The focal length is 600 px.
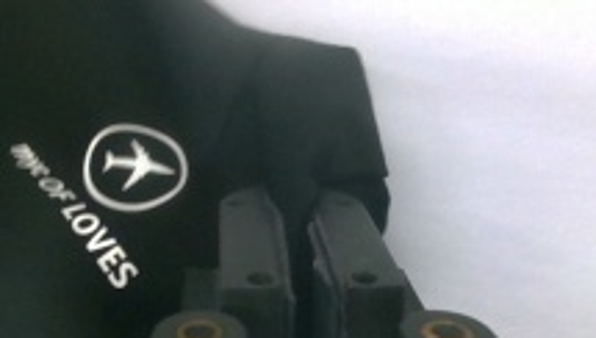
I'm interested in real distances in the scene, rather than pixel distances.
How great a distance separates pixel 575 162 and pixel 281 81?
0.246ft

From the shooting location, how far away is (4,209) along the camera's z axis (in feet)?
0.420

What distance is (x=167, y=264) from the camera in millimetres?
118

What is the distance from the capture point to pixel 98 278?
11.6cm

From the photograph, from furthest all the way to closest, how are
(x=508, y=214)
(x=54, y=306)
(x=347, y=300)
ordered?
(x=508, y=214)
(x=54, y=306)
(x=347, y=300)

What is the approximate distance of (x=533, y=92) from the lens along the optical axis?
0.163 metres

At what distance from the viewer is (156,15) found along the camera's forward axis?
154 mm

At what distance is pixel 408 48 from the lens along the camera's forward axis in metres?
0.172

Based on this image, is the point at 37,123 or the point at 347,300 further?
the point at 37,123

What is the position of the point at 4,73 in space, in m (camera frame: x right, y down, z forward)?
(-0.077, -0.025, 0.151)

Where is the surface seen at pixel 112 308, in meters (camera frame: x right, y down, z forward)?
(-0.036, 0.027, 0.113)

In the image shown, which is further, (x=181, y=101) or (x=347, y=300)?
(x=181, y=101)

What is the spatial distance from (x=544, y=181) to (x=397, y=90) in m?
0.043

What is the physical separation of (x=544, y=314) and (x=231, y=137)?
0.076 metres

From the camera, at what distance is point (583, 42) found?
0.172m

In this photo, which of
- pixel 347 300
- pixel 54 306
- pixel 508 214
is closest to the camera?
pixel 347 300

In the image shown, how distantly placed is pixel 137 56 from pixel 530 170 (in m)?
0.099

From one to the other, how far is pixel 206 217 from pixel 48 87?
0.189 ft

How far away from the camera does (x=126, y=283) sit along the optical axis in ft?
0.379

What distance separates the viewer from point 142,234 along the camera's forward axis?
0.399ft

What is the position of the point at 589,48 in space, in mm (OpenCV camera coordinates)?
(77, -32, 171)

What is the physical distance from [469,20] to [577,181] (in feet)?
0.182
